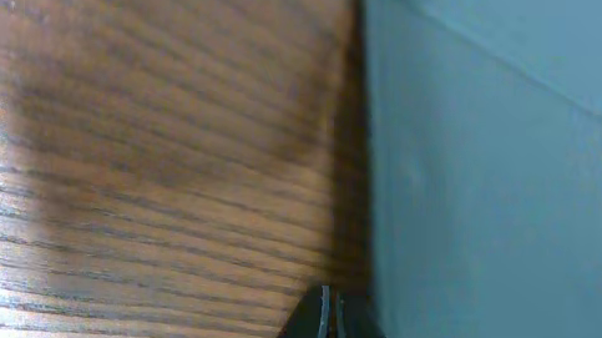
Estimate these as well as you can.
**What distance is point (458, 70) from the camera at?**
15.0 centimetres

**Tell me if point (292, 66) is nearer to the camera than 20 centimetres.**
yes

**Can you measure point (475, 275) to point (277, 183)?**
8.4 centimetres

**Compare the depth of point (277, 183) and point (486, 260). Which is farther?**
point (486, 260)

